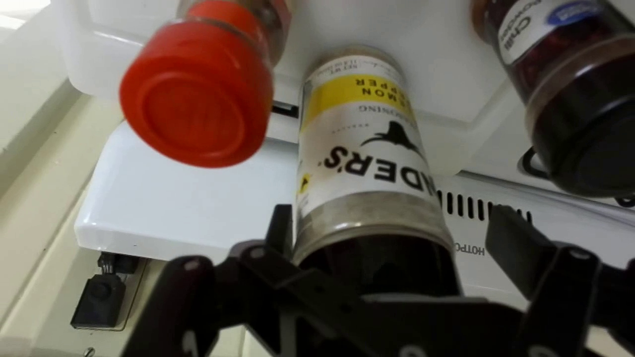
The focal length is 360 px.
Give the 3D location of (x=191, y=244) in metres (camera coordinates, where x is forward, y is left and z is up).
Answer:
(0.267, 0.094, -0.048)

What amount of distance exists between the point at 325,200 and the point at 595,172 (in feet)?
0.304

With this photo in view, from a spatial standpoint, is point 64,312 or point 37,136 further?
point 37,136

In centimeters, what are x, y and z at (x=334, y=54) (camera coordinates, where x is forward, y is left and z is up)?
(20.6, -0.8, 7.1)

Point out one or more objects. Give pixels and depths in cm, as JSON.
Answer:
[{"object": "jar", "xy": [365, 149], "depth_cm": 15.4}]

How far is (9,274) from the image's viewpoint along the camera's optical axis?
0.281 metres

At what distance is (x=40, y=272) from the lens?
286 millimetres

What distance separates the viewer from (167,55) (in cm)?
9.8

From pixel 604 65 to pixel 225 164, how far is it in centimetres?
12.6

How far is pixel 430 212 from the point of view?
0.462ft

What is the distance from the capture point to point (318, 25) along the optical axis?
202mm

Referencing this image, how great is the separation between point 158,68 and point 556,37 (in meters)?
0.135

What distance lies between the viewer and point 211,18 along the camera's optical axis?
0.117m

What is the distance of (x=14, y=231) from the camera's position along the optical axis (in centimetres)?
30.4

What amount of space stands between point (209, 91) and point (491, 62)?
0.180 m

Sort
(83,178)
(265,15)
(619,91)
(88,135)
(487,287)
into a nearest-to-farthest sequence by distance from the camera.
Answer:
(619,91) < (265,15) < (487,287) < (83,178) < (88,135)

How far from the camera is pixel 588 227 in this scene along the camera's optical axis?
38.4 centimetres
